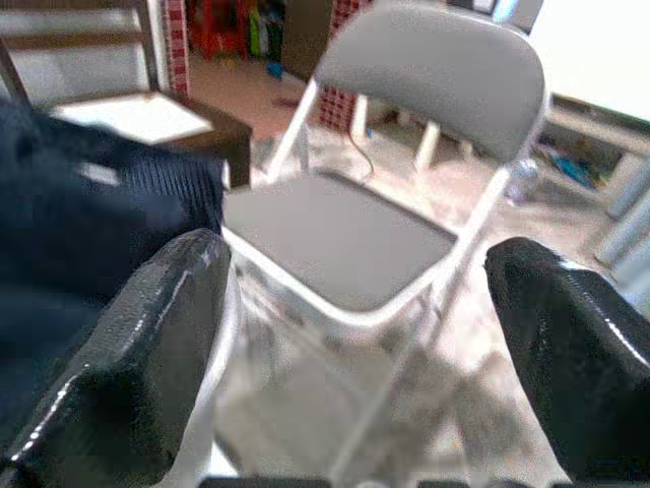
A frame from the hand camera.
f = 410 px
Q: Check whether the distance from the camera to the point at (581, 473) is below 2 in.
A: no
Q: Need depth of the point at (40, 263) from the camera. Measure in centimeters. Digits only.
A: 21.0
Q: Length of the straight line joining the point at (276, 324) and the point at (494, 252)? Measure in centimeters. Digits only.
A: 98.0
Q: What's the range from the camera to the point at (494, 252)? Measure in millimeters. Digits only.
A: 101
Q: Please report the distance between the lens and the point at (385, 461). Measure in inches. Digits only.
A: 32.5
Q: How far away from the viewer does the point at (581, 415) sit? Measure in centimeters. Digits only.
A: 6.7
